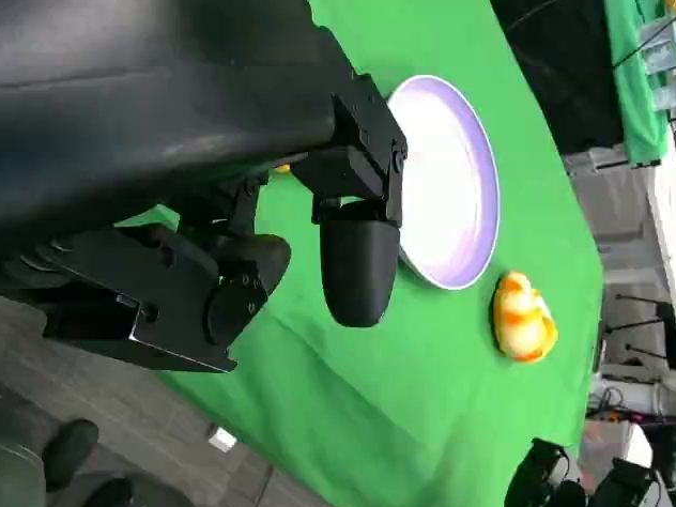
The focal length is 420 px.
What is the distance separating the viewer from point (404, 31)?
0.41 meters

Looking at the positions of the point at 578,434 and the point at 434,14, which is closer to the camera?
the point at 434,14

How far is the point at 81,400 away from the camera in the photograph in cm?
86.4

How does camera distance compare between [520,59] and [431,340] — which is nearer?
[431,340]

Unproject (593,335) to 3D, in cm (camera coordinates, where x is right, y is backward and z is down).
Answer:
(45.3, -73.7, 14.6)

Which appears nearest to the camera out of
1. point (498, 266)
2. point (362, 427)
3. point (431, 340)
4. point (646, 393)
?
point (362, 427)

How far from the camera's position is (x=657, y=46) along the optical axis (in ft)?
2.79

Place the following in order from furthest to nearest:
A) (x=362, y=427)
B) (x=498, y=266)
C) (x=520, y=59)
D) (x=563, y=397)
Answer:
(x=520, y=59), (x=563, y=397), (x=498, y=266), (x=362, y=427)

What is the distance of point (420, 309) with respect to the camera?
0.38m

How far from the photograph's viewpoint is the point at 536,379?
1.781ft

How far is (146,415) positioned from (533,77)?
3.890 ft

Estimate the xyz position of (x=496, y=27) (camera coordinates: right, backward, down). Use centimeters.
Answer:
(21.8, -57.2, -31.2)

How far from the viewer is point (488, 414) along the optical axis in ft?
1.47

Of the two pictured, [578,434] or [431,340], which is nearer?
[431,340]

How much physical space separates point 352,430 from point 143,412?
0.81 metres

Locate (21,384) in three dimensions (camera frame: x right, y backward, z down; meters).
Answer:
(-0.603, -0.799, 0.251)

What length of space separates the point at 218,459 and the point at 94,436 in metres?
0.32

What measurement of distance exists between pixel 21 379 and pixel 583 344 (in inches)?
40.24

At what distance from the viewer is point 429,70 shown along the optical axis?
17.04 inches

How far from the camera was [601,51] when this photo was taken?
87.9cm

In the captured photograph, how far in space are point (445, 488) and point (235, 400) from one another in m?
0.24

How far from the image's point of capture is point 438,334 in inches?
15.52

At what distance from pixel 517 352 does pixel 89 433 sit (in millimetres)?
827
